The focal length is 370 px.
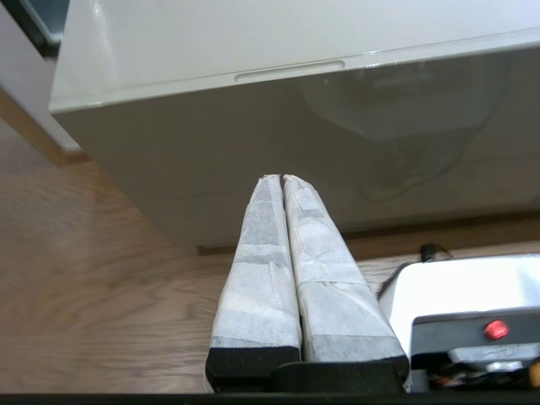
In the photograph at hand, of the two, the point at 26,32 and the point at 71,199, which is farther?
the point at 71,199

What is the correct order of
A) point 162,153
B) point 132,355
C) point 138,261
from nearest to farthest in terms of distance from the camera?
point 162,153 → point 132,355 → point 138,261

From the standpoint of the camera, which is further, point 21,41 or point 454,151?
point 21,41

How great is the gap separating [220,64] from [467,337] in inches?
22.32

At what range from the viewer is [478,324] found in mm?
613

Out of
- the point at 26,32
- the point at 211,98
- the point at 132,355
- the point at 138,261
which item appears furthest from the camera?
the point at 138,261

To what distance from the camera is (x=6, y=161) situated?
1137 mm

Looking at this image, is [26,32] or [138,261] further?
[138,261]

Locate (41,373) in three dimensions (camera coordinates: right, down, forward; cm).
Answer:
(-56.1, 41.8, 84.9)

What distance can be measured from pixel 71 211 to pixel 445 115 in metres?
0.99

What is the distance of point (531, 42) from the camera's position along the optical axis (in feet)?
1.34

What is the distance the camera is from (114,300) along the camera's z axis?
0.92m

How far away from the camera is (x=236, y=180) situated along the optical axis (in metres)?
0.60

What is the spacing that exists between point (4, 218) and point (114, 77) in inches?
35.26

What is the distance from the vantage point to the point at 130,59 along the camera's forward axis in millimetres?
434

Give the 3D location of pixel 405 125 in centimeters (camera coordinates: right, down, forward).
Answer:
(18.5, -10.6, 51.7)

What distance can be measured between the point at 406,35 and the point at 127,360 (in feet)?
2.85

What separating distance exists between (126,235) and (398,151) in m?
0.75

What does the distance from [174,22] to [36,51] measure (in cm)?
49.9

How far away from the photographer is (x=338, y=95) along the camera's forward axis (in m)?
0.44

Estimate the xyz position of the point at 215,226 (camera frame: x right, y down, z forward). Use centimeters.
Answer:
(-11.7, 5.2, 77.5)

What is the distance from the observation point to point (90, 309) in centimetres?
90.9

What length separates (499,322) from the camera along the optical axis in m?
0.61
